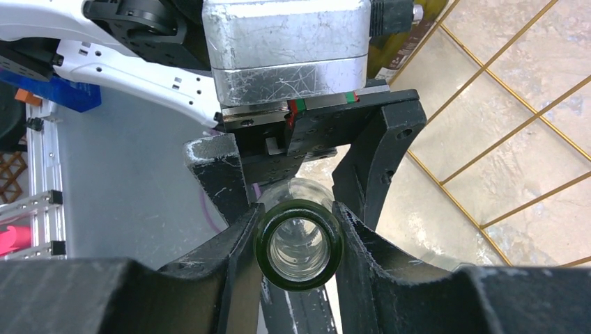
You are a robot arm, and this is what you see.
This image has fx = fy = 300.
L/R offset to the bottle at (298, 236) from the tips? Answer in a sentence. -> The left/right gap between the gripper fingers and the bottle at (298, 236) measures 1 mm to the right.
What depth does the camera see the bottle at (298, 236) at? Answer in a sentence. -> Relative to the camera, the bottle at (298, 236) sits at a depth of 117 mm.
